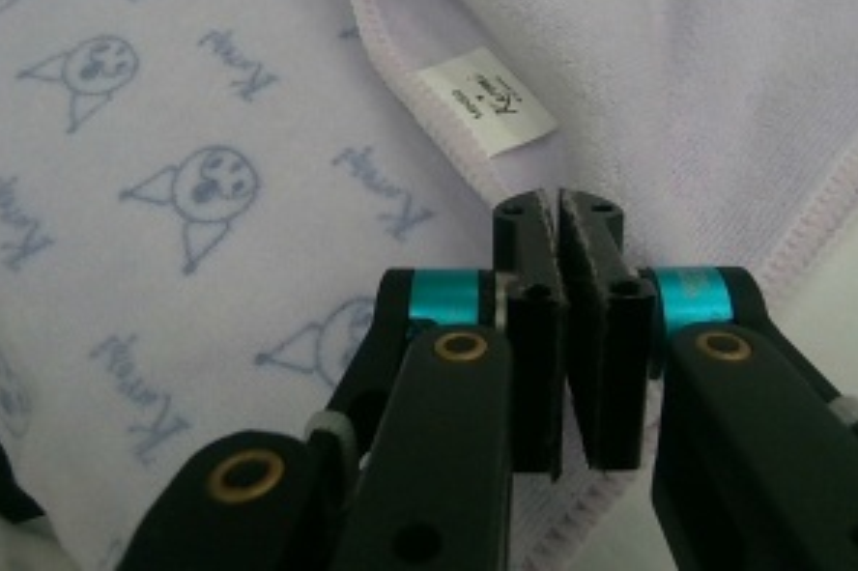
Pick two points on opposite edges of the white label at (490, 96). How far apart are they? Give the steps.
Real span ≈ 1.5 cm
Edge pixels: (461, 120), (513, 79)
Apparent span = √((513 − 461)² + (120 − 79)²) = 66 px
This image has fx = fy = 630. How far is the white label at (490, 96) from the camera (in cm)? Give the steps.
Distance from the camera = focal length × real span ÷ apparent span = 630 × 1.5 ÷ 66 = 14.3 cm
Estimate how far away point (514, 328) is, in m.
0.078
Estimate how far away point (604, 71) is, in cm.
13.9
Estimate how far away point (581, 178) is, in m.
0.118
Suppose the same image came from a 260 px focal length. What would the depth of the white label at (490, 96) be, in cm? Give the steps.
Distance from the camera = focal length × real span ÷ apparent span = 260 × 1.5 ÷ 66 = 5.9 cm
